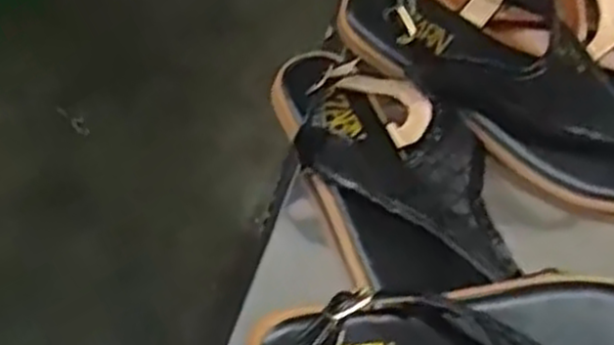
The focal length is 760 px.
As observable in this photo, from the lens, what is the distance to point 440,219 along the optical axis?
44.5cm

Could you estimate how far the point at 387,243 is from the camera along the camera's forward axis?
1.479 feet

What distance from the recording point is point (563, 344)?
414 mm

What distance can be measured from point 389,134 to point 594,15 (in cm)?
13.7

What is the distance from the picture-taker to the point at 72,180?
4.177 feet

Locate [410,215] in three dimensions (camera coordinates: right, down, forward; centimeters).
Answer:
(5.5, 2.5, 44.5)

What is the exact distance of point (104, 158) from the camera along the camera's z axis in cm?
135.9

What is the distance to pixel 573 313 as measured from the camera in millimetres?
419

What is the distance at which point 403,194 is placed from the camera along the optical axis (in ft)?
1.471

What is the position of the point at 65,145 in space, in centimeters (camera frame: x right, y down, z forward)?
(-42.5, -5.0, 130.7)

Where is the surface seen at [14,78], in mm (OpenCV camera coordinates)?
(-525, -172, 1318)

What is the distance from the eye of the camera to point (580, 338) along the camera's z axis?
41.8 cm

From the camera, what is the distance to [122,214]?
1.322m
